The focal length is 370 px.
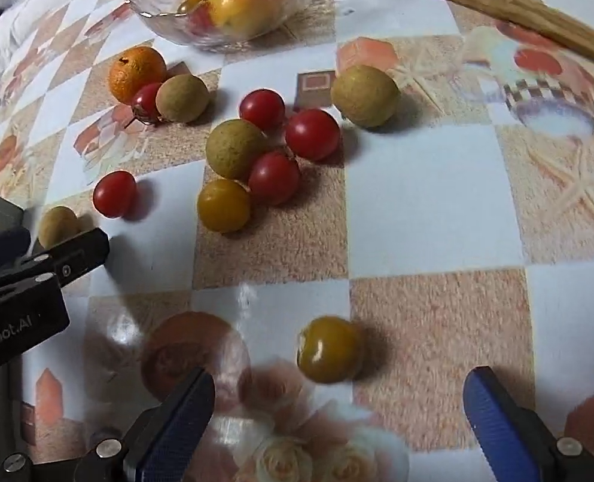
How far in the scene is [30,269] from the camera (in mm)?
114

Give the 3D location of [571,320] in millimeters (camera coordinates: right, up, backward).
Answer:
(98, -27, -103)

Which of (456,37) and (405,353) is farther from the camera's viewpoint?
(456,37)

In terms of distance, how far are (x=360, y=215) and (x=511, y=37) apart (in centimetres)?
13.4

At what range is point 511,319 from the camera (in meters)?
0.111

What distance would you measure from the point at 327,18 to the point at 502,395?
0.669 feet

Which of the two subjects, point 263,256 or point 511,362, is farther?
point 263,256

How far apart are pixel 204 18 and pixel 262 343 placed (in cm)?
15.9

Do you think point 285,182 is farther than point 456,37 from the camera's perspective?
No

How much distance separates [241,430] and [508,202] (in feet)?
0.442

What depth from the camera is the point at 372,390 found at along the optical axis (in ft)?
0.383

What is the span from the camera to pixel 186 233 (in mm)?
159

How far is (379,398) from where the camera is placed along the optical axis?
115mm

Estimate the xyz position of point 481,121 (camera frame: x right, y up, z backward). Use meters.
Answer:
(0.078, 0.054, -0.139)

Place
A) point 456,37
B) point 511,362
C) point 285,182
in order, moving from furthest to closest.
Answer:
1. point 456,37
2. point 285,182
3. point 511,362

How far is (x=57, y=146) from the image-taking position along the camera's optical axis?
223 mm

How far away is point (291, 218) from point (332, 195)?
0.019 meters

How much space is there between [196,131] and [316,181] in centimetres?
7.4

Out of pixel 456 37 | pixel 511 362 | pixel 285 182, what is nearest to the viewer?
pixel 511 362

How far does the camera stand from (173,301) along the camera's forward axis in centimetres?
15.0

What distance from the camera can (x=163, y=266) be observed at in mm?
157

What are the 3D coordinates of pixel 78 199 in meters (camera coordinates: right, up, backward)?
(-0.132, 0.027, -0.193)

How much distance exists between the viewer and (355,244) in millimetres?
136
